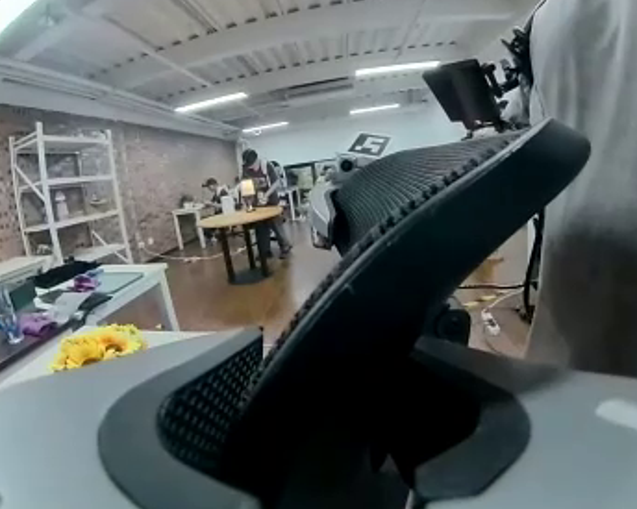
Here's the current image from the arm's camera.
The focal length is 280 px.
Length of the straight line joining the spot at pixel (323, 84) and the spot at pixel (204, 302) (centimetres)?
404.6 centimetres
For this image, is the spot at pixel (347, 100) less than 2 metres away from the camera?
No
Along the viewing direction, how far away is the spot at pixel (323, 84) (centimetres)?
434.3 centimetres
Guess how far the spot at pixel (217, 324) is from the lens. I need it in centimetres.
233.8 centimetres
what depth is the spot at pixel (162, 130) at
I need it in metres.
4.450 metres
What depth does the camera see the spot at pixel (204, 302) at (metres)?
2.771 metres
